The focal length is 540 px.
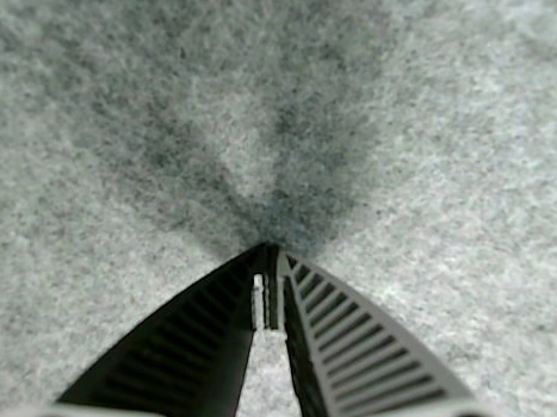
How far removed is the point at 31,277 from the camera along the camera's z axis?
0.486 feet

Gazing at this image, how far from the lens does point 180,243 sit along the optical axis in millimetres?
142

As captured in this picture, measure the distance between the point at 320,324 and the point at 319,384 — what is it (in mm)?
13

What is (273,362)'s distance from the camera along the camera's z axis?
0.491ft

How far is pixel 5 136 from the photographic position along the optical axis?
5.13 inches

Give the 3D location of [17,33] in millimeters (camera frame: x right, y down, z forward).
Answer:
(-58, -39, 119)

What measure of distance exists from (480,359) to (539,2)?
0.309ft

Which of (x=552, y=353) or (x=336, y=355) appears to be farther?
(x=552, y=353)

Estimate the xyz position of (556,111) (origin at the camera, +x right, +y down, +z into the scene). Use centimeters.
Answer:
(6.2, -2.2, 12.0)

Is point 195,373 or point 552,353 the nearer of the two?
point 195,373

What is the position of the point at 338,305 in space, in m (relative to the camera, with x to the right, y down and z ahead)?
(0.011, 0.018, 0.102)

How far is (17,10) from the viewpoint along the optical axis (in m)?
0.116

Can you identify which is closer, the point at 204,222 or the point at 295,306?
the point at 295,306

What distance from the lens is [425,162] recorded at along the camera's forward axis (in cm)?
12.8

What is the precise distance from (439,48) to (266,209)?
57 millimetres

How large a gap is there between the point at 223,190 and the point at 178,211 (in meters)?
0.013

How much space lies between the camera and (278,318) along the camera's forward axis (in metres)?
0.121

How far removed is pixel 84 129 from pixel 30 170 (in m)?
0.018

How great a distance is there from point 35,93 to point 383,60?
8.0 centimetres

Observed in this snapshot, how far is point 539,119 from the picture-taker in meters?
0.121

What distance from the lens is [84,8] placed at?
11.6 cm
